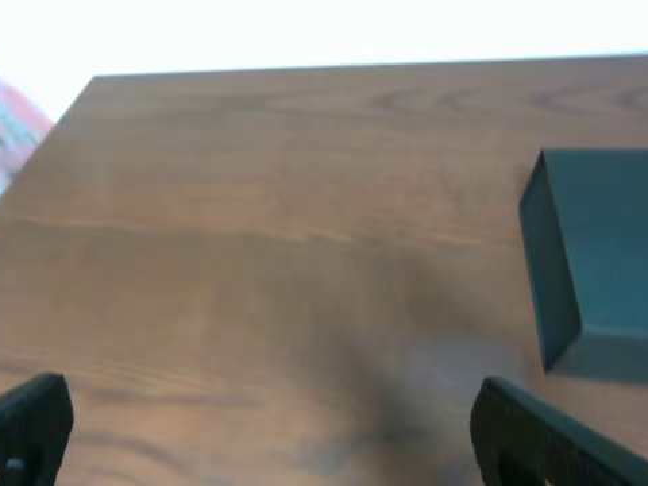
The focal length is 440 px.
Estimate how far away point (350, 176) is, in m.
0.528
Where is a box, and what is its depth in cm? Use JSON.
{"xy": [608, 204], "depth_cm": 34.1}
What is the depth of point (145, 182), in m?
0.584
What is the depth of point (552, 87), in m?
0.566
